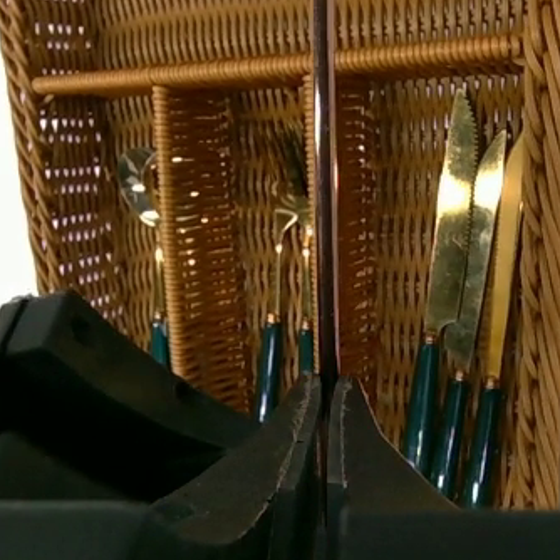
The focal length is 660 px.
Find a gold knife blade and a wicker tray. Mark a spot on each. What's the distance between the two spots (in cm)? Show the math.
Gold knife blade: at (461, 150), depth ≈ 29.0 cm
Wicker tray: at (502, 10), depth ≈ 27.1 cm
Offset across the image ≈ 5.5 cm
Depth offset = 29.0 - 27.1 = 1.9 cm
Straight-line distance = sqrt(offset across the image^2 + depth offset^2) = sqrt(5.5^2 + 1.9^2) = 5.8 cm
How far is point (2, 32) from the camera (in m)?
0.339
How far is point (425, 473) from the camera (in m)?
0.325
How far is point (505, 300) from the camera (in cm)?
29.2
